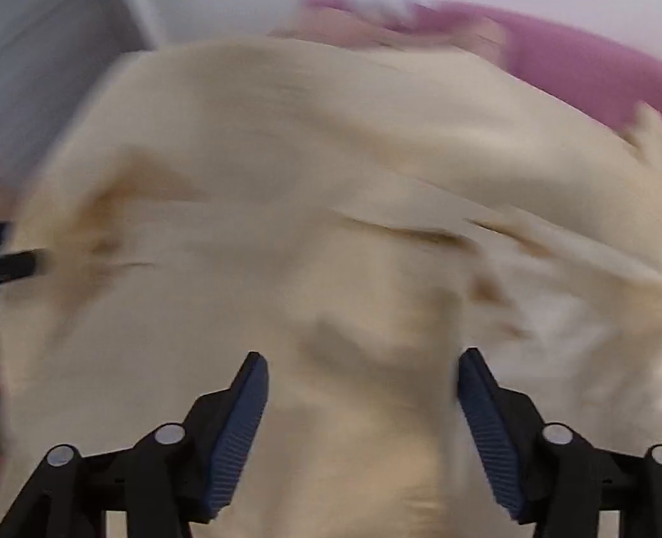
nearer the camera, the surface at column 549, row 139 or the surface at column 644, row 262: The surface at column 644, row 262
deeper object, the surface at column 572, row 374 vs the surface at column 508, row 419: The surface at column 572, row 374
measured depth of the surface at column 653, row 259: 132 mm
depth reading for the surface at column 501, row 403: 82 mm
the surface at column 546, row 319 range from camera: 133 mm
